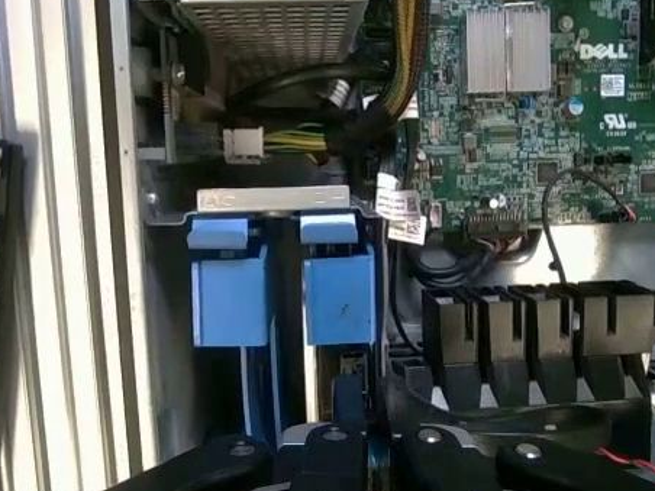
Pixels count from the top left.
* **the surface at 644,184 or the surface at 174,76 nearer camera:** surface at 174,76
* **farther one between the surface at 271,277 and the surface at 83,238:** surface at 83,238
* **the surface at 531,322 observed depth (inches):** 9.6
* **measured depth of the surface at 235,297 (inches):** 6.7
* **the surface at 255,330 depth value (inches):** 6.8
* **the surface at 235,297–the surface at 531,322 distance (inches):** 5.4
